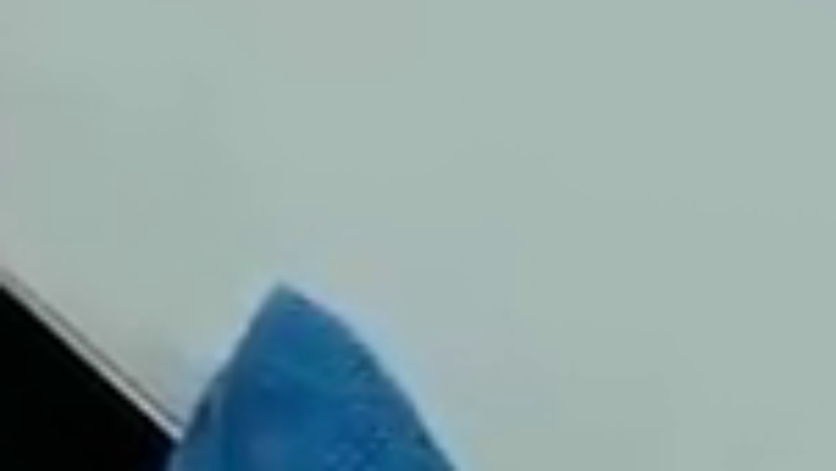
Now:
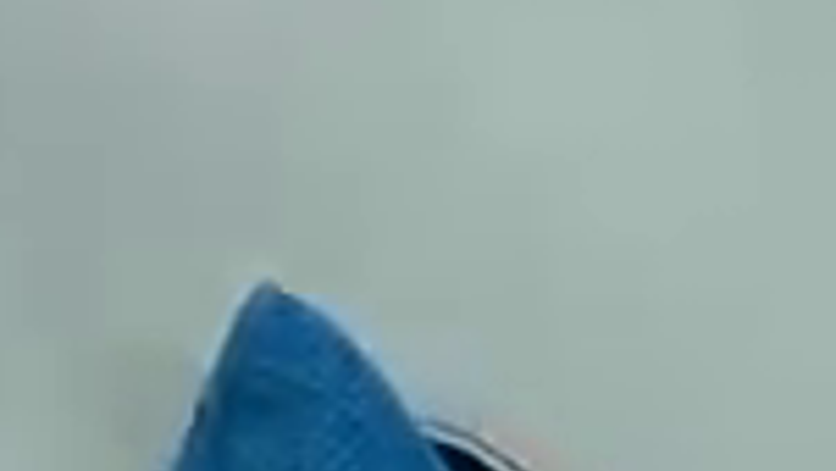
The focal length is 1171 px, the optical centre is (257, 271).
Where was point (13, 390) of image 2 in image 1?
out of view
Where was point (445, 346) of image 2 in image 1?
out of view
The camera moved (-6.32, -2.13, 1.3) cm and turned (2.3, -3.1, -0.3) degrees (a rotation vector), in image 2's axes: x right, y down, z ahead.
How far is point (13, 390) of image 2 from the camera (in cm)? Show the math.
In image 1: out of view, so can't triangulate
Depth ≈ 17.4 cm
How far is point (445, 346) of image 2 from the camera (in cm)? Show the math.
In image 1: out of view, so can't triangulate
Depth ≈ 18.2 cm
